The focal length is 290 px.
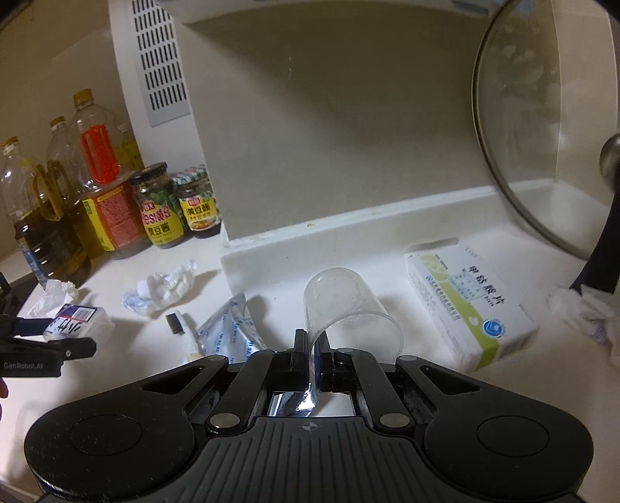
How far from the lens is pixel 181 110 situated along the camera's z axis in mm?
373

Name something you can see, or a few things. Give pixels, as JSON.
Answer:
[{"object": "clear plastic cup", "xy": [344, 305]}, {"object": "glass pot lid", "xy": [543, 128]}]

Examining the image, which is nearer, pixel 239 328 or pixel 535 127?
pixel 239 328

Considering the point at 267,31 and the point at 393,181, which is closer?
the point at 267,31

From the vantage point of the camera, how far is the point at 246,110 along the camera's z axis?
0.674ft

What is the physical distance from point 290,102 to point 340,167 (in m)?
0.073

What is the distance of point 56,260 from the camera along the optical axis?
1.104 feet

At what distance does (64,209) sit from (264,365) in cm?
48.1

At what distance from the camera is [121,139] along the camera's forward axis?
36.3 centimetres

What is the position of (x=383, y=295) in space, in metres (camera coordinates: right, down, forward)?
(0.072, 0.026, 0.257)

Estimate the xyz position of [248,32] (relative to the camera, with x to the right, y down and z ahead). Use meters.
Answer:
(-0.043, -0.181, 0.168)

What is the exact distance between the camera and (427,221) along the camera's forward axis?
11.02 inches

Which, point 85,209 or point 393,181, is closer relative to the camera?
point 393,181

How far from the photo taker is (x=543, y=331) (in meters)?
0.180

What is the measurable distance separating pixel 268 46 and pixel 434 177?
202mm

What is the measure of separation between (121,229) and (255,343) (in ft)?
1.119

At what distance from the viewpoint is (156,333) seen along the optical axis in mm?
264

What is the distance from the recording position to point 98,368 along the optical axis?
231mm
